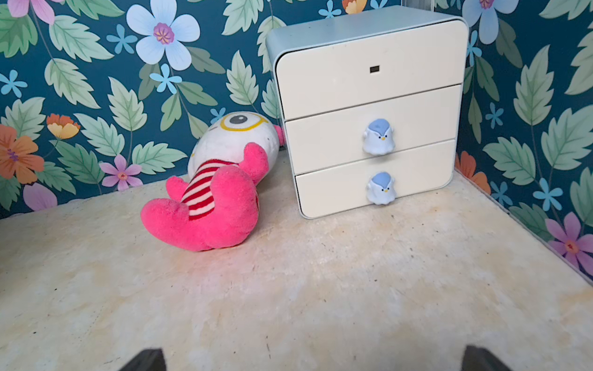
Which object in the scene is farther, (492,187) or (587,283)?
(492,187)

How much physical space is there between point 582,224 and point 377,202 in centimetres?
19.4

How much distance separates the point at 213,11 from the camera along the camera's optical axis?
42.8 centimetres

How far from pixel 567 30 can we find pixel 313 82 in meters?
0.232

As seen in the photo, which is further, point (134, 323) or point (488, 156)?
point (488, 156)

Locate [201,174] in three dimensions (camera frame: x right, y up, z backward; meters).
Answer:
(-0.099, 0.012, -0.336)

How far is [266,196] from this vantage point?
40.3 centimetres

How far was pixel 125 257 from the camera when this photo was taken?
0.349 metres

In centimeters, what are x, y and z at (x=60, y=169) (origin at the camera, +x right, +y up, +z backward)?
(-35.1, 2.3, -47.8)

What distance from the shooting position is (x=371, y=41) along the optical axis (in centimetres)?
26.9

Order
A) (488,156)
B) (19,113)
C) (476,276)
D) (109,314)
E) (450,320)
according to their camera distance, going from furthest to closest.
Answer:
1. (19,113)
2. (488,156)
3. (109,314)
4. (476,276)
5. (450,320)

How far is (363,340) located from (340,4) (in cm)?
42.1

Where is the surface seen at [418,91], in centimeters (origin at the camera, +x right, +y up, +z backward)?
(11.8, 8.4, -29.9)

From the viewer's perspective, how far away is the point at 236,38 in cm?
45.0

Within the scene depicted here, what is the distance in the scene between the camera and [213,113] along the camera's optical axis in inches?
19.20

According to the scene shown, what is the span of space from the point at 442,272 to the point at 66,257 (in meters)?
0.399

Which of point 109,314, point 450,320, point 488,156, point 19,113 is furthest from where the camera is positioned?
point 19,113

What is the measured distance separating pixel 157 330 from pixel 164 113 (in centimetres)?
30.8

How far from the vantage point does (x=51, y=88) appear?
430mm

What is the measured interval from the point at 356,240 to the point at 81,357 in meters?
0.250

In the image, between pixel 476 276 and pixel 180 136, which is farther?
pixel 180 136

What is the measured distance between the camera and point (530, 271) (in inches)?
9.88

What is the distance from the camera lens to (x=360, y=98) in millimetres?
293
